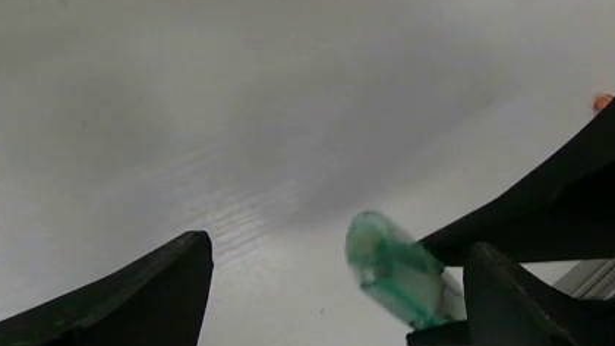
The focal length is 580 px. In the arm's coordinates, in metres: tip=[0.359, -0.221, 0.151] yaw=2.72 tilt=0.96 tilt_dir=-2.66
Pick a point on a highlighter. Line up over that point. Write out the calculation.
Highlighter: at (394, 269)
Where the gripper would land: (140, 178)
Offset right in the picture ≈ 0.015 m
Offset up in the picture ≈ -0.007 m
Picture right, in the arm's axes = (cos(yaw), sin(yaw)) = (cos(2.72), sin(2.72)) = (-0.912, 0.409)
Picture up, in the arm's axes = (-sin(yaw), cos(yaw)) = (-0.409, -0.912)
Move = offset right * picture right + offset up * picture up = 0.015 * (-0.912, 0.409) + (-0.007) * (-0.409, -0.912) = (-0.011, 0.013) m
Goal = tip + move = (0.359, -0.221) + (-0.011, 0.013) = (0.348, -0.208) m
Length of the move = sqrt((-0.011)^2 + 0.013^2) = 0.017 m
Already lined up (within 0.02 m)? 0.017 < 0.02, so yes
